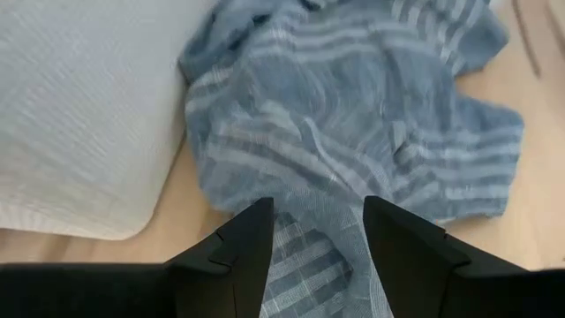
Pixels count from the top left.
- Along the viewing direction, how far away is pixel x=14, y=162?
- 4.4 inches
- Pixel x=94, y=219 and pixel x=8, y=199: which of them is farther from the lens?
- pixel x=94, y=219
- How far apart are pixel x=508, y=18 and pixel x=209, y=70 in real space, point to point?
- 14.2 inches
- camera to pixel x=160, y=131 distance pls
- 8.1 inches
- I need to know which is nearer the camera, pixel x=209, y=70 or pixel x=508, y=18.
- pixel x=209, y=70
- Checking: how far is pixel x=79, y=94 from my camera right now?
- 5.1 inches
